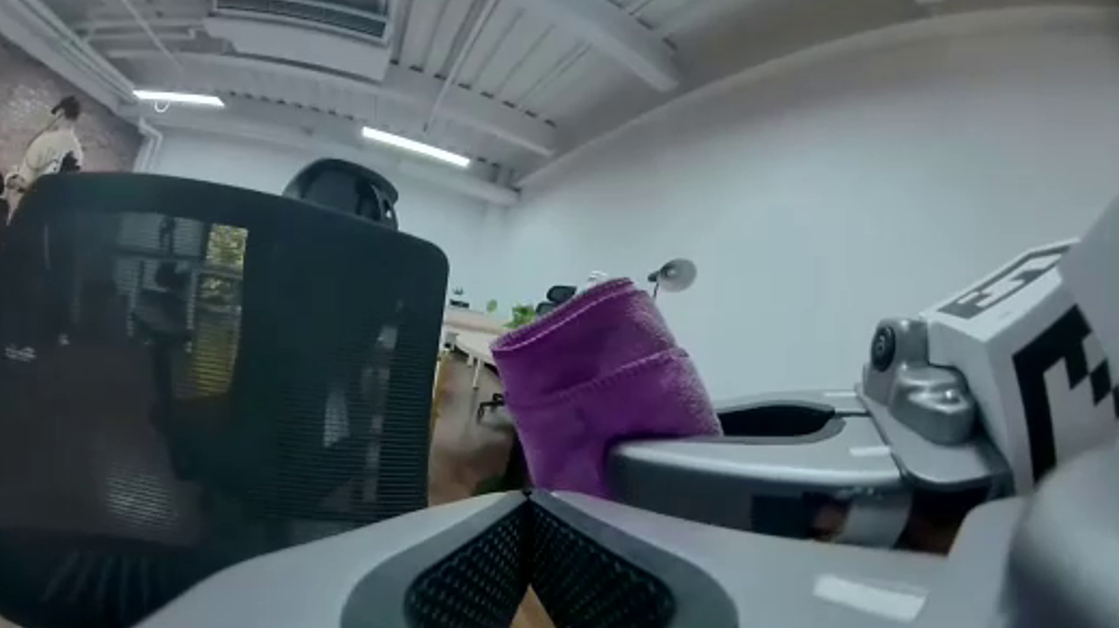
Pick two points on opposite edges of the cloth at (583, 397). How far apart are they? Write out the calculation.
Physical size ≈ 7.9 cm
Endpoints: (517, 433), (678, 346)
Size in the image = √((678 − 517)² + (433 − 346)²) = 183 px
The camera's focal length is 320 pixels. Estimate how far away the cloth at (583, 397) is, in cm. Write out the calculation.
Depth = focal length × physical size / size in the image = 320 × 7.9 / 183 = 13.8 cm
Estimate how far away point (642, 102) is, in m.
2.121
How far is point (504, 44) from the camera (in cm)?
209.2
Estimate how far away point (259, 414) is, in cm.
21.2
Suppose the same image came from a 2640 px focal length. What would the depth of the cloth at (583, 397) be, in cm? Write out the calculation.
Depth = focal length × physical size / size in the image = 2640 × 7.9 / 183 = 114.0 cm
